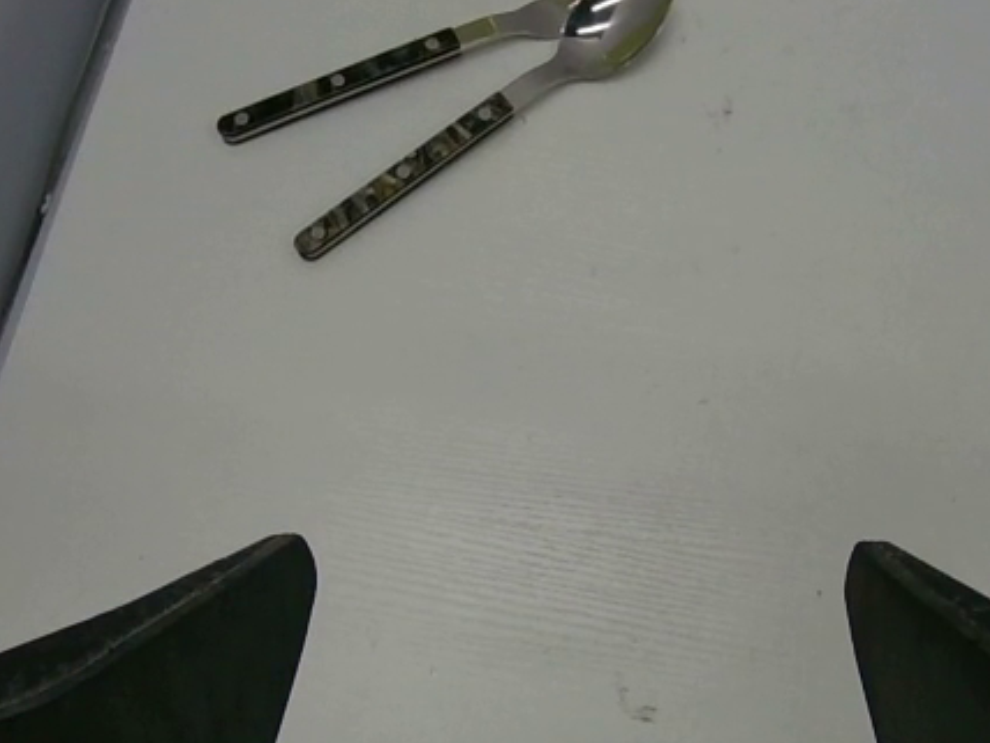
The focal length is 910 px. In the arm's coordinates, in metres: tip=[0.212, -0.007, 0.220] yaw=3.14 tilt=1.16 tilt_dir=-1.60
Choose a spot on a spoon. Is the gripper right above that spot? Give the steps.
Spoon: at (618, 17)
Spot straight below the gripper: (567, 647)
Offset right in the image: about 0.018 m
Offset up in the image: about 0.278 m
Image right, in the arm's axes = (cos(yaw), sin(yaw)) = (cos(3.14), sin(3.14)) = (-1.000, 0.002)
Image up, in the arm's axes = (-sin(yaw), cos(yaw)) = (-0.002, -1.000)
Move = offset right * image right + offset up * image up = 0.018 * (-1.000, 0.002) + 0.278 * (-0.002, -1.000) = (-0.019, -0.278) m
Goal = tip + move = (0.212, -0.007) + (-0.019, -0.278) = (0.193, -0.285) m
Distance to move = sqrt((-0.019)^2 + (-0.278)^2) = 0.279 m
Lined up (within 0.02 m)? 0.279 >= 0.02, so no
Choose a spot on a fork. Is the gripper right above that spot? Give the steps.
Fork: at (542, 17)
Spot straight below the gripper: (567, 647)
Offset right in the image: about -0.017 m
Offset up in the image: about 0.289 m
Image right, in the arm's axes = (cos(yaw), sin(yaw)) = (cos(3.14), sin(3.14)) = (-1.000, 0.002)
Image up, in the arm's axes = (-sin(yaw), cos(yaw)) = (-0.002, -1.000)
Move = offset right * image right + offset up * image up = -0.017 * (-1.000, 0.002) + 0.289 * (-0.002, -1.000) = (0.016, -0.289) m
Goal = tip + move = (0.212, -0.007) + (0.016, -0.289) = (0.228, -0.296) m
Distance to move = sqrt(0.016^2 + (-0.289)^2) = 0.289 m
Lined up (within 0.02 m)? 0.289 >= 0.02, so no
